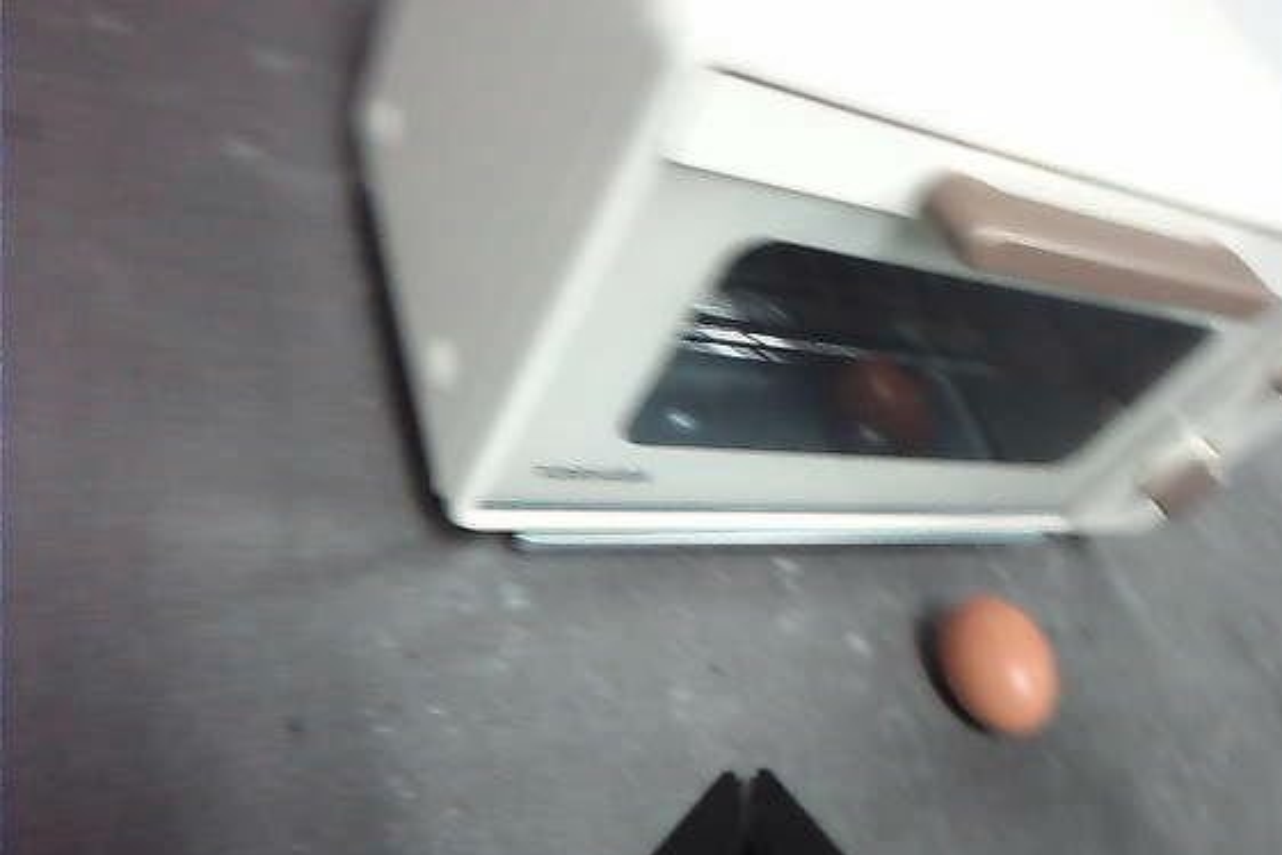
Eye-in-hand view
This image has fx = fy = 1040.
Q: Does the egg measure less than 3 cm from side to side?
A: No.
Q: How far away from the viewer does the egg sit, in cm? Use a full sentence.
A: The distance from the camera to the egg is 42.2 cm.
